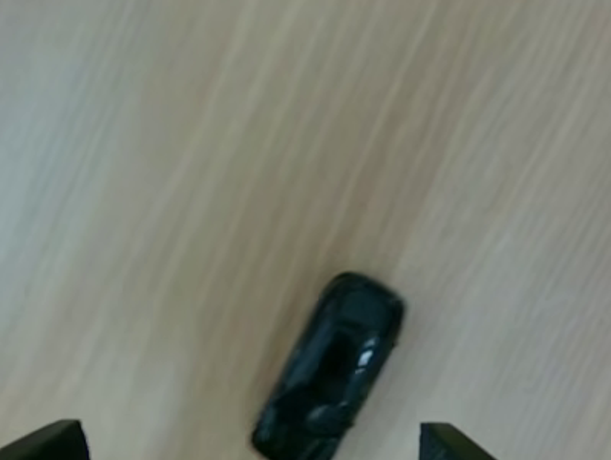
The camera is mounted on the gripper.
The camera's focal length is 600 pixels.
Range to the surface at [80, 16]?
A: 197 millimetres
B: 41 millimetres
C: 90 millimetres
A: 197 millimetres
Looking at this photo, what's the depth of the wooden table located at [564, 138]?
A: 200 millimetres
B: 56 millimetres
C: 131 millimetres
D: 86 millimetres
A: 200 millimetres
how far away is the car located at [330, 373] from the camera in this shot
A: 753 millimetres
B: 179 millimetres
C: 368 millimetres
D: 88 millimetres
B: 179 millimetres
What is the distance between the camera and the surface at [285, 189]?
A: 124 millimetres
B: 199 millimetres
B: 199 millimetres
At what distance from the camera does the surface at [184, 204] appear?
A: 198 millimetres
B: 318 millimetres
A: 198 millimetres
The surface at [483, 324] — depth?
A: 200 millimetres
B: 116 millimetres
A: 200 millimetres
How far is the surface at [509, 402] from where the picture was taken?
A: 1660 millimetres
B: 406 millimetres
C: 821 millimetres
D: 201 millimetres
D: 201 millimetres
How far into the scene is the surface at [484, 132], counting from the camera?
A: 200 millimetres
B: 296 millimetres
A: 200 millimetres
